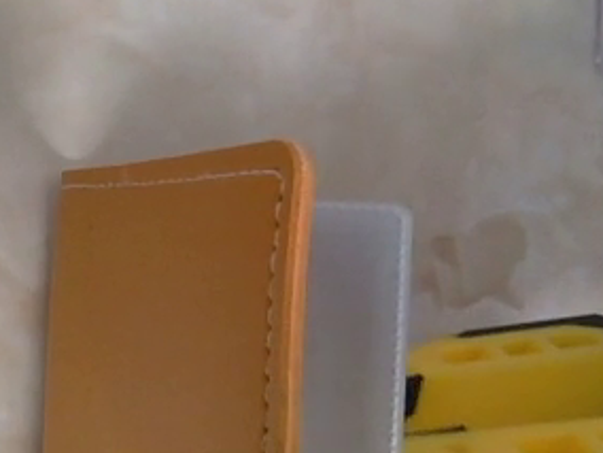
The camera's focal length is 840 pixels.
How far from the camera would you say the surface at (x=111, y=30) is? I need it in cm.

Around 16.3 cm.

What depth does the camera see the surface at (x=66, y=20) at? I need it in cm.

That's 15.7 cm.

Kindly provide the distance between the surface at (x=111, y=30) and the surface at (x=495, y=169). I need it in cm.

It's about 12.0 cm.

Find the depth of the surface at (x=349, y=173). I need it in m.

About 0.204 m from the camera.

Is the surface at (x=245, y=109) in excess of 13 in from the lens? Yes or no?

No.

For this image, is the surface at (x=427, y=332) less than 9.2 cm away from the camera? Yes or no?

No.

